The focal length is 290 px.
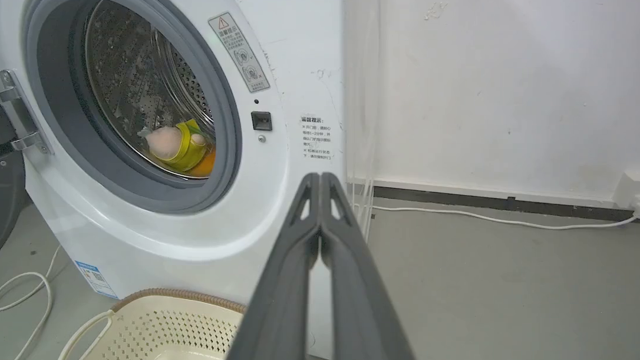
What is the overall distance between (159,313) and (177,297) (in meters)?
0.066

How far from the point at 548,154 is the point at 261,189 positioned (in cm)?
76.4

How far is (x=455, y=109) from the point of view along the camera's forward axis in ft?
2.446

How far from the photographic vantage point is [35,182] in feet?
1.593

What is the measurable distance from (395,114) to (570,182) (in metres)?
0.498

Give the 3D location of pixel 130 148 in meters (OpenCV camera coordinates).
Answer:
(-0.356, -0.060, 0.528)

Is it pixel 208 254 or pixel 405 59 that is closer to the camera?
pixel 208 254

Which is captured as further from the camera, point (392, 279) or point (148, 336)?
point (392, 279)

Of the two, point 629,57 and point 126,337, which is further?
point 629,57

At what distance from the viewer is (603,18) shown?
1.858ft

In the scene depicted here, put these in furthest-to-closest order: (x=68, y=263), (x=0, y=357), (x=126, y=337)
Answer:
(x=68, y=263) > (x=0, y=357) > (x=126, y=337)

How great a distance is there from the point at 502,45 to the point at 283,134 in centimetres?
61.1

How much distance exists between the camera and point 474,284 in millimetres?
678

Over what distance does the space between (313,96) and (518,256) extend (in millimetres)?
729

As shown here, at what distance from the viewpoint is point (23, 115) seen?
0.423 m

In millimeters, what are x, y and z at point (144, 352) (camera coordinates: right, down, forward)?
(-338, 333, 553)

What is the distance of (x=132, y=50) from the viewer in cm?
54.0

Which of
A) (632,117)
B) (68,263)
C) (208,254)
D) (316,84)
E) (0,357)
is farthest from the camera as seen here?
(68,263)

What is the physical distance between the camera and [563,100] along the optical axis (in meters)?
0.670

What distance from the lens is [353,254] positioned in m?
0.074

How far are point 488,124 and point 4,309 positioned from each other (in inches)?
51.84

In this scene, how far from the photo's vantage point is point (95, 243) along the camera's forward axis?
0.540 meters

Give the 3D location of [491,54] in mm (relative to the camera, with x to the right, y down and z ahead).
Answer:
(396, -290, 655)
